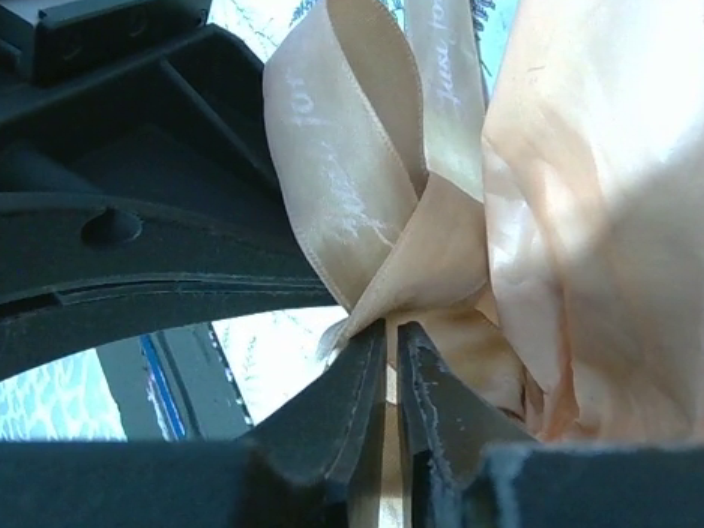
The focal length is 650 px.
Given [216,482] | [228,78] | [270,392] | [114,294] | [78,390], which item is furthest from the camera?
[78,390]

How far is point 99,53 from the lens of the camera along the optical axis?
0.127 meters

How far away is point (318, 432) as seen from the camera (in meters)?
0.082

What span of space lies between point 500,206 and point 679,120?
0.050 m

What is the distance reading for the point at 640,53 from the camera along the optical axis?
0.259 ft

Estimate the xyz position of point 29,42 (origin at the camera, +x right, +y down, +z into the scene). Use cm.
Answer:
(-5.5, -3.8, 11.3)

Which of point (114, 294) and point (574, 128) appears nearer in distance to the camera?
point (574, 128)

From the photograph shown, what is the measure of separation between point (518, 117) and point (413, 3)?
0.371ft

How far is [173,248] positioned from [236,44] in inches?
2.29

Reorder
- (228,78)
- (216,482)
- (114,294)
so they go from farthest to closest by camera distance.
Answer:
(228,78)
(114,294)
(216,482)

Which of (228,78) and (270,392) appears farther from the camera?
(270,392)

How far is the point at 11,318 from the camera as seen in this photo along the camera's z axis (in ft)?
0.378

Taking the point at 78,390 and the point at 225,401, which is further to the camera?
the point at 78,390

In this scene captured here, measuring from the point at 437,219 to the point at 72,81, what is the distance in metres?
0.073

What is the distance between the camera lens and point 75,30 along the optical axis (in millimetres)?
118

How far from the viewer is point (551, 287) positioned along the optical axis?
0.122 metres

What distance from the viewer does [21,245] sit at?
104 millimetres

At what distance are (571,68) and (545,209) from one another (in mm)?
30

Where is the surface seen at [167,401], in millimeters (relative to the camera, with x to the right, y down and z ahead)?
(-97, 73, 351)

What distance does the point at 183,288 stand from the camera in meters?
0.132

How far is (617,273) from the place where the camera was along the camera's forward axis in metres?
0.099

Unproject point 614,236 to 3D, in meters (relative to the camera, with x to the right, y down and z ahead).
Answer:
(0.040, -0.004, 0.095)

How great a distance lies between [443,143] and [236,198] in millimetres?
77
